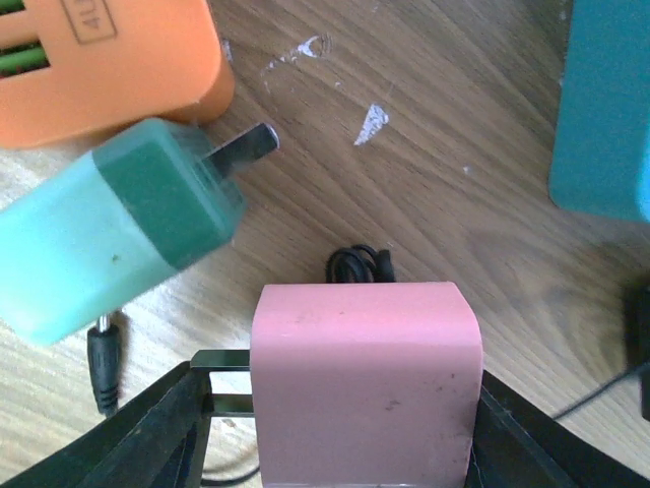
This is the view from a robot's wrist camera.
Of the spot at (205, 322) and the pink block seen at (366, 366), the one farther from the camera is the spot at (205, 322).
The z-distance from the camera to the orange block seen at (112, 61) is 7 centimetres.
Depth comparison of the green block seen at (112, 234) and the spot at (386, 22): the farther is the spot at (386, 22).
The green block seen at (112, 234) and the pink block seen at (366, 366) are 5 centimetres apart.
The camera is separated from the spot at (106, 368) by 11 centimetres.
